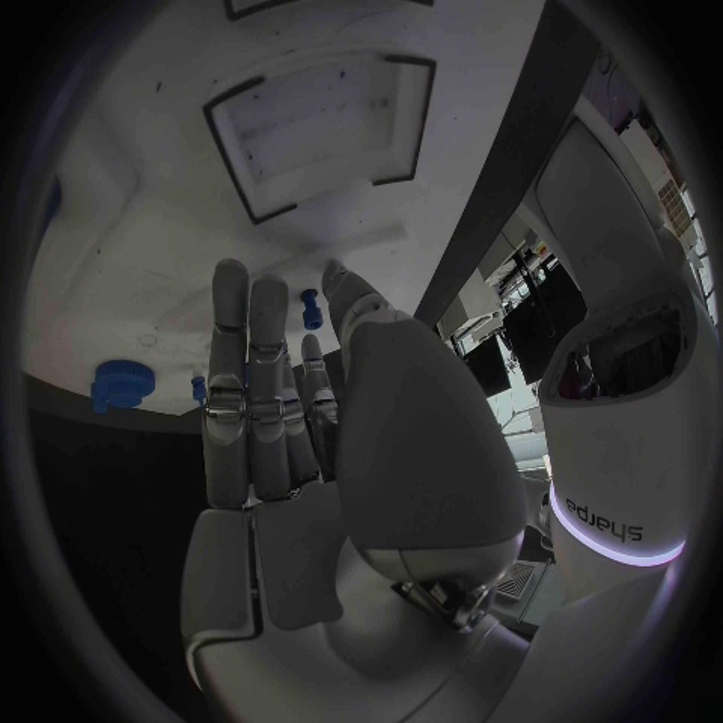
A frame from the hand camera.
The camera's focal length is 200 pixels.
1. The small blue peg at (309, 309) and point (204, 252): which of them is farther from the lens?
The farther one is the small blue peg at (309, 309).
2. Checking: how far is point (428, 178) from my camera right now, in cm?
Around 9.1 cm.
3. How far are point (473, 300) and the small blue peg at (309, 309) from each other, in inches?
61.6 in
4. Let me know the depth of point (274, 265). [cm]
That's 10.9 cm.
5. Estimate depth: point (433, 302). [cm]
Roughly 26.2 cm from the viewpoint.
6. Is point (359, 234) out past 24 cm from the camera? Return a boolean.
False
